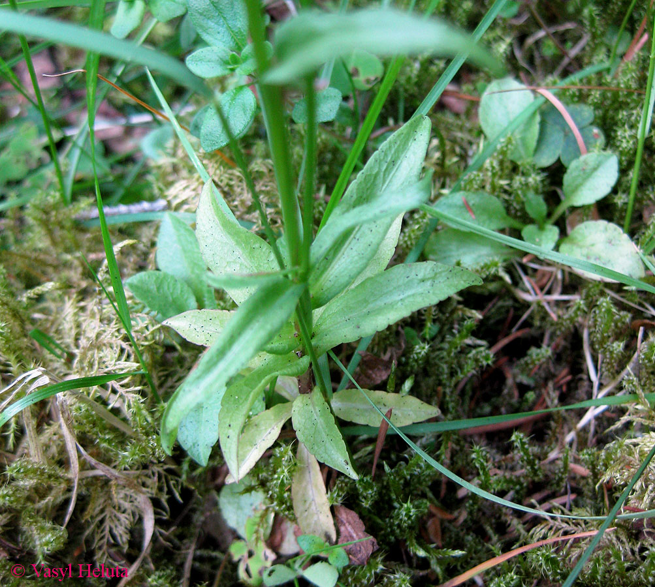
the brown pine needle at (141,104) end-to-end length:
0.05 metres
Distance (the withered leaf at (354,533), the brown pine needle at (141,104)):
0.11 metres
the withered leaf at (354,533) z distance from camera:
0.15 metres
